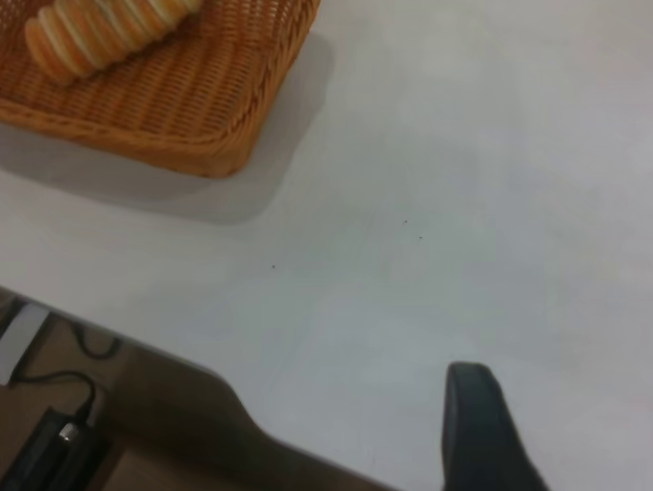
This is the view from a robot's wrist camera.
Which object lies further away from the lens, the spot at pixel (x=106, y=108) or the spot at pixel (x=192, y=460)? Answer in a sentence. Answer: The spot at pixel (x=192, y=460) is further.
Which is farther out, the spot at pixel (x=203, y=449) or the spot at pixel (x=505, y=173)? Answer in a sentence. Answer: That would be the spot at pixel (x=203, y=449).
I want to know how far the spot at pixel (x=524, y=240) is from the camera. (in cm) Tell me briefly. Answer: 45.6 cm, roughly.
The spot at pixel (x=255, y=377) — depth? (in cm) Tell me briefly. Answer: Depth: 41.6 cm.
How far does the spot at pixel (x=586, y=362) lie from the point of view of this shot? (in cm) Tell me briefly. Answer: About 41.7 cm.
